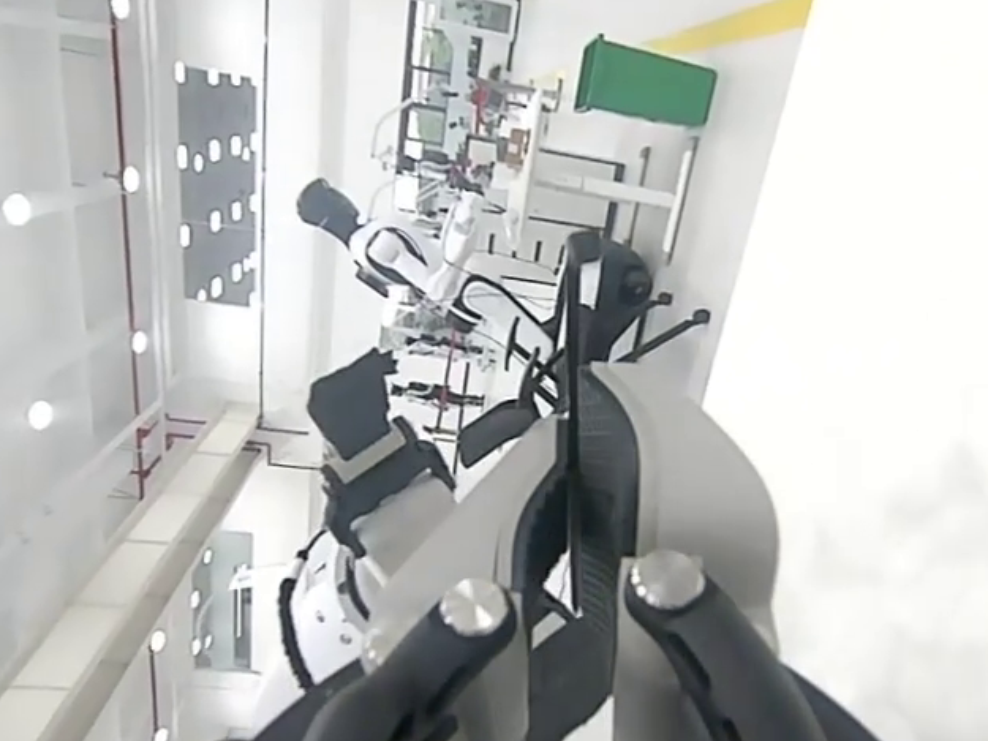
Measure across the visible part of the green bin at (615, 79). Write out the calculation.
Physical size: about 48.4 cm
Edge pixels: (579, 72), (713, 94)
Size in pixels = sqrt((713 - 579)^2 + (94 - 72)^2) = 136 px
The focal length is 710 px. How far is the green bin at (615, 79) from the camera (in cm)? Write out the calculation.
Depth = focal length * physical size / size in pixels = 710 * 48.4 / 136 = 252.7 cm
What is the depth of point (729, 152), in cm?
235.6
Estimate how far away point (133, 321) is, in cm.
616.8
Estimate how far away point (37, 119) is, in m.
4.870
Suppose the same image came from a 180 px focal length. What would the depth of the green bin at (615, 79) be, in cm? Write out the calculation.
Depth = focal length * physical size / size in pixels = 180 * 48.4 / 136 = 64.1 cm
